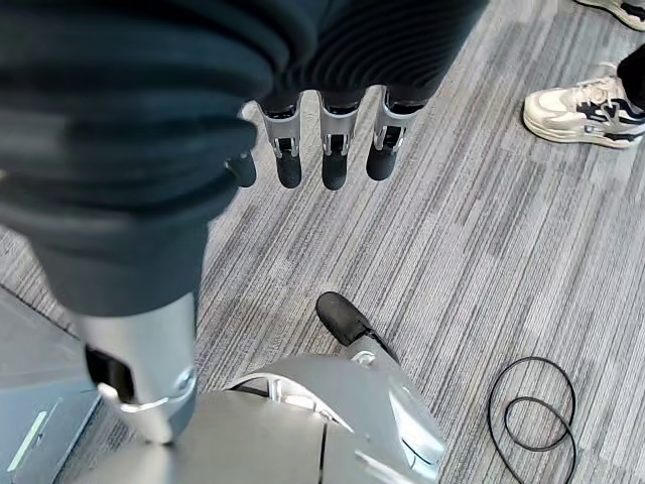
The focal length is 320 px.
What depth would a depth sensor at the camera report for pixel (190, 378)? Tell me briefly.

Somewhere near 7.5 cm.

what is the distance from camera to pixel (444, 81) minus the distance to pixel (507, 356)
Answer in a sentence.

That's about 10.7 cm.

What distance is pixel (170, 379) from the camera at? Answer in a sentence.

That's 6.9 cm.

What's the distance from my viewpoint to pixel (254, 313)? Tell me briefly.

64.9 cm.

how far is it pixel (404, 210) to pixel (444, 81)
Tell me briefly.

About 32.3 cm, straight-line.

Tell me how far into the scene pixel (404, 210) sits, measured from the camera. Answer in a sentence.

It's about 67.4 cm away.

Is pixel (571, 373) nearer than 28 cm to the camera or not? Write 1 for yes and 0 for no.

0

